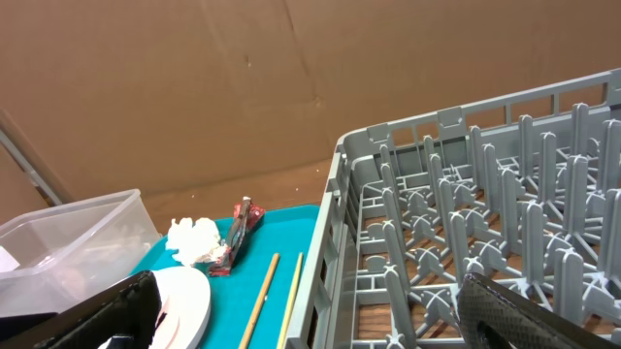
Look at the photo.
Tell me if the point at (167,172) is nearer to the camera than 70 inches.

yes

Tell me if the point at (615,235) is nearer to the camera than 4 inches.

no

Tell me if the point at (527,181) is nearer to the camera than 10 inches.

no

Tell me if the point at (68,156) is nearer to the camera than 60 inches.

yes

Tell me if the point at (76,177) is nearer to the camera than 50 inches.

yes

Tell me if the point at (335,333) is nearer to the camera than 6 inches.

no

